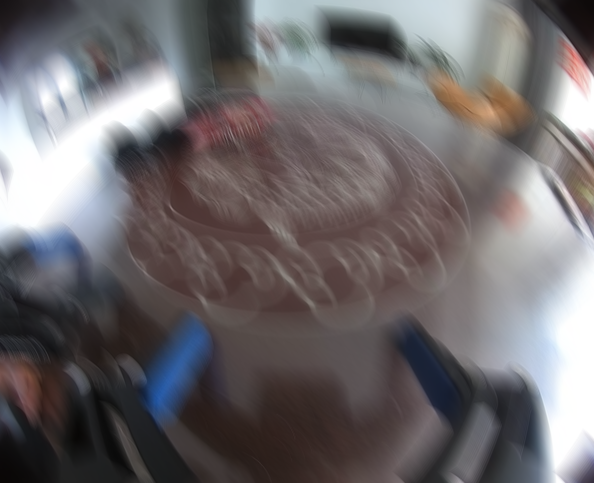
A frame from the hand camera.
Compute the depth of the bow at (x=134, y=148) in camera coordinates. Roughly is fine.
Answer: Approx. 0.19 m.
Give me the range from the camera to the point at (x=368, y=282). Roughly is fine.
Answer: Approx. 0.13 m.
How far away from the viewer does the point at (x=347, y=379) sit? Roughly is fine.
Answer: Approx. 0.10 m.
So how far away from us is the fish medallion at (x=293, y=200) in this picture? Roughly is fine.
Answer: Approx. 0.17 m.
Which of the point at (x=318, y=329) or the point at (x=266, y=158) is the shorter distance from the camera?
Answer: The point at (x=318, y=329).
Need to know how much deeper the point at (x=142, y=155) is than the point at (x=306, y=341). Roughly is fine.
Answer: Approx. 0.09 m.
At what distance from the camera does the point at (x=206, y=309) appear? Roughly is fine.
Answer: Approx. 0.12 m.
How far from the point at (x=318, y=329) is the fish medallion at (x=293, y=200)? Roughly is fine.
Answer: Approx. 0.10 m.
